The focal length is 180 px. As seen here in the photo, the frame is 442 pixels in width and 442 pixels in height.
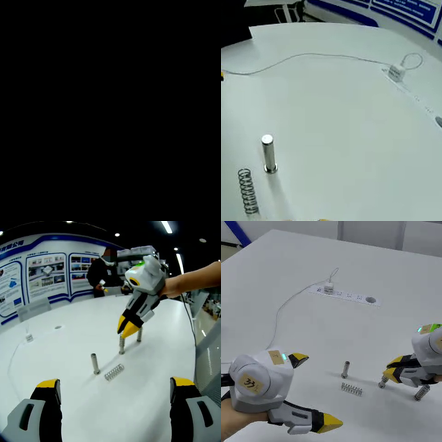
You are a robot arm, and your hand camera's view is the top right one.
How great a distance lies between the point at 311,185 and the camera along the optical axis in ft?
0.638

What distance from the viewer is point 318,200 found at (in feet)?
0.599

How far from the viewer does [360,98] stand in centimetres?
34.9

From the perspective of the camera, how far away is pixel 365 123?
0.976 ft

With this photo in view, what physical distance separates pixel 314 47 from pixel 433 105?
365 millimetres

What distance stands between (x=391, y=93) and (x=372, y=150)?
7.33 inches

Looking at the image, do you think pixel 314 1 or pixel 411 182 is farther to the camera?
pixel 314 1

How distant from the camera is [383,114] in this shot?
1.074ft

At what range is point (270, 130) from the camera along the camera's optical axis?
247 mm

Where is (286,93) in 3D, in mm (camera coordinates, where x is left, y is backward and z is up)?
(81, -318, 32)

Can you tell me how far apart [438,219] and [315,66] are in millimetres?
394

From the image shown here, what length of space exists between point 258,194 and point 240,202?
24 mm

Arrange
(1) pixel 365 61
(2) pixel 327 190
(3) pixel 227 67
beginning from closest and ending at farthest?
(2) pixel 327 190, (3) pixel 227 67, (1) pixel 365 61

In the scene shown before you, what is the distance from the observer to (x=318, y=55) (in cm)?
47.3

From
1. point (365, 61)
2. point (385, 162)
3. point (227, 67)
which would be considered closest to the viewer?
point (385, 162)

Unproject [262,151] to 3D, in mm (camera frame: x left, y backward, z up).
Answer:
(91, -216, -52)

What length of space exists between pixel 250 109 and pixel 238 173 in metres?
0.123

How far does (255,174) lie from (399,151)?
0.214m

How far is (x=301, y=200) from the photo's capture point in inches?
7.02

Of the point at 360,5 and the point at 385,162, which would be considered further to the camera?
the point at 360,5

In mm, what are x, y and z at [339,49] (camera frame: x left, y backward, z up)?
(-30, -535, 191)

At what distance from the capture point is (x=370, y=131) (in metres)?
0.285

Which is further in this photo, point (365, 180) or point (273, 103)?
point (273, 103)
